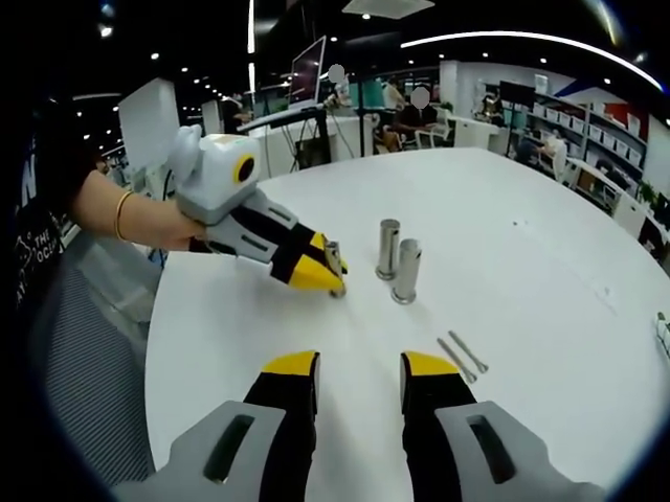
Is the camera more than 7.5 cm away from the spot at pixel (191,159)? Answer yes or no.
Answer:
Yes.
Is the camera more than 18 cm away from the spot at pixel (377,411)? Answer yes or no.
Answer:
No.
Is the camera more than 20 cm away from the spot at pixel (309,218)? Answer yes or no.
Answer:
Yes.
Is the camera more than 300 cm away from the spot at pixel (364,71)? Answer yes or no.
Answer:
No.
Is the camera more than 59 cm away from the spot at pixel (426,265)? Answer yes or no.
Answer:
No.
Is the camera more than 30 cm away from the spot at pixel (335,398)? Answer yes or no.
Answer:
No.
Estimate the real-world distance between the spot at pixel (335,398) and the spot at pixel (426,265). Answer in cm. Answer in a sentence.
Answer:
Taking depth into account, the spot at pixel (335,398) and the spot at pixel (426,265) are 17.7 cm apart.
